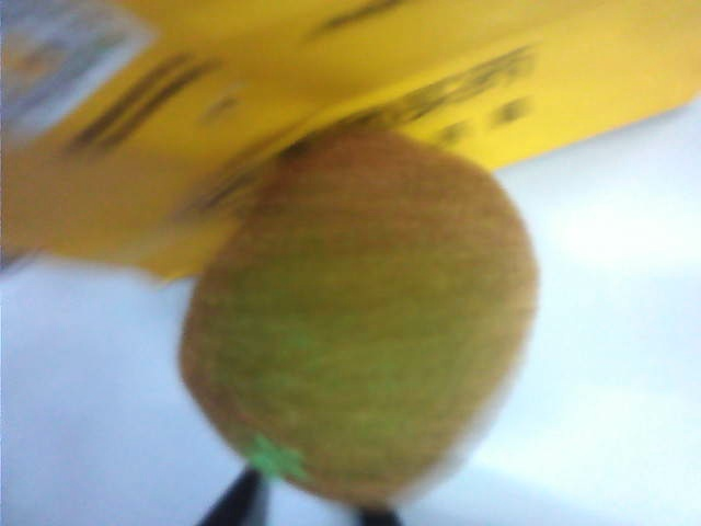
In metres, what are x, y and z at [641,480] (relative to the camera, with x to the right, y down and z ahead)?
(0.061, 0.047, 0.108)

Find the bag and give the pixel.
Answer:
(330, 66)

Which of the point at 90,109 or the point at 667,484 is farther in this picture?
the point at 667,484

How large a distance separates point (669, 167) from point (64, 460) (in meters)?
0.183

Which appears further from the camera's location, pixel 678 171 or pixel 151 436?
pixel 151 436

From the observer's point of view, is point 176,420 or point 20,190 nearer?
point 20,190

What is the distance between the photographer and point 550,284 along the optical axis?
121 millimetres

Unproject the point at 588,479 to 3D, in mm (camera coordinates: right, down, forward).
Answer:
(51, 48, 111)

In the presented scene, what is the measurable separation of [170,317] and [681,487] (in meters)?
0.135

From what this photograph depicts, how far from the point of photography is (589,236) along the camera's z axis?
0.120m

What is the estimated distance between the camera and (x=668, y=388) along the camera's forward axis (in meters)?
0.110

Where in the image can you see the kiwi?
[362,318]

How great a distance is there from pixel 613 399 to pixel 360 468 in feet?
0.232

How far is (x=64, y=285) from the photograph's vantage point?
0.160m

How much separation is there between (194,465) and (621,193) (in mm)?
131

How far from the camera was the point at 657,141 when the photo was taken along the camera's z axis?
120 millimetres

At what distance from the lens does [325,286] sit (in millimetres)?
73

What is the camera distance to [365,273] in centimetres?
7.3

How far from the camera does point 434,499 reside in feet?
0.390
